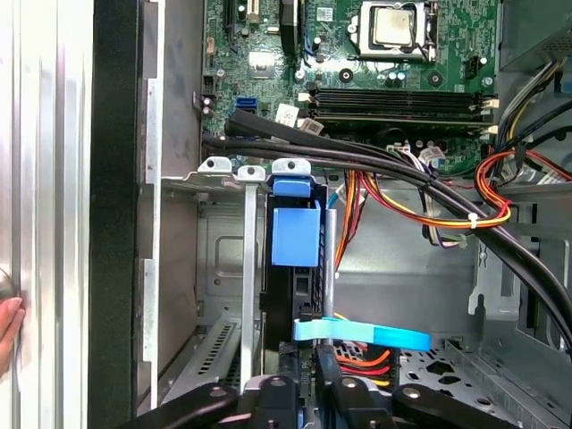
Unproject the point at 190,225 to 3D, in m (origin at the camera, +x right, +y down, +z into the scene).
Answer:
(-0.078, 0.005, 0.288)

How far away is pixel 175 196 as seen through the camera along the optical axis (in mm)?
244

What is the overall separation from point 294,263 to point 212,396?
0.070m

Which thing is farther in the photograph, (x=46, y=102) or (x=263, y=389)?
(x=46, y=102)

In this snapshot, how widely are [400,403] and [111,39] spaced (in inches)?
6.53

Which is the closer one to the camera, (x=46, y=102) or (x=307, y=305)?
(x=307, y=305)

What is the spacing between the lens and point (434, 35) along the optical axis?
29.1cm

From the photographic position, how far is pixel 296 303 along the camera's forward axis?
0.163 meters

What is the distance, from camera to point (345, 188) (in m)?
0.245

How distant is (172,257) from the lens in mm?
239

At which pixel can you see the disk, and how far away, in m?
(295, 235), 0.158 m

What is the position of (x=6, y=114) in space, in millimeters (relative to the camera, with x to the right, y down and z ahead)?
(-255, -95, 319)

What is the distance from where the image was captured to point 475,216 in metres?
0.212

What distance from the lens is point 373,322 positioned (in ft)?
1.030

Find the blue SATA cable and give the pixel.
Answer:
(361, 336)

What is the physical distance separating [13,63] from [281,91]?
24.7 cm

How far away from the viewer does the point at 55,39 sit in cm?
31.6

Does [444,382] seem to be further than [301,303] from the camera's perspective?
Yes

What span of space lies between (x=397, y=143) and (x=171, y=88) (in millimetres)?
170
